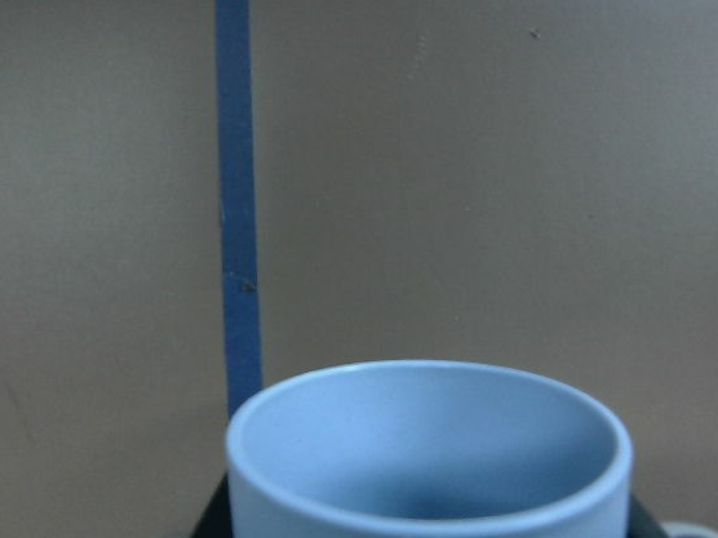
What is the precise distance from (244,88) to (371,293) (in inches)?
2.74

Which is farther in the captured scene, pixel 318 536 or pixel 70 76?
pixel 70 76

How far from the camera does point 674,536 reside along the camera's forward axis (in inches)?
4.25

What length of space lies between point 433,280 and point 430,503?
6.2cm

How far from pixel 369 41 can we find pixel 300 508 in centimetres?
13.1

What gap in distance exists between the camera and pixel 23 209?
0.540ft

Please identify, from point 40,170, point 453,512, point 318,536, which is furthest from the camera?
point 40,170

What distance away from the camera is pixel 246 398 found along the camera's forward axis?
168mm

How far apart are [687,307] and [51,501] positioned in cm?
19.3

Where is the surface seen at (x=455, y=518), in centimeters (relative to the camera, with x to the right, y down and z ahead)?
(2.3, 6.1, 14.6)

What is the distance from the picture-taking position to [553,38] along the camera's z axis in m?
0.18

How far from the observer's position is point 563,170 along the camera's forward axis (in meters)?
0.18

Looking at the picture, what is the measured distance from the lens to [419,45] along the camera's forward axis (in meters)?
0.18

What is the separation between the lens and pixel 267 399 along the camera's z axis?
0.16 metres

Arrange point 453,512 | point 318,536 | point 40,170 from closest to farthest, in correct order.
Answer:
point 318,536 → point 453,512 → point 40,170

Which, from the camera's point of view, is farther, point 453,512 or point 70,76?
point 70,76

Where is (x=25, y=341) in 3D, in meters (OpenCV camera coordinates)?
(-0.090, 0.020, 0.163)

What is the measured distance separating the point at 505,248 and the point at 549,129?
40 millimetres

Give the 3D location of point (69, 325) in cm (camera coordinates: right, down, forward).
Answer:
(-7.9, 1.6, 16.4)

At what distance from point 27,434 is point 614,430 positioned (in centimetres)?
16.6

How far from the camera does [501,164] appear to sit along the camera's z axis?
18.1 cm

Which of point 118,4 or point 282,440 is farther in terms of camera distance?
point 118,4

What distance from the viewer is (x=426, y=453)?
15.2 centimetres
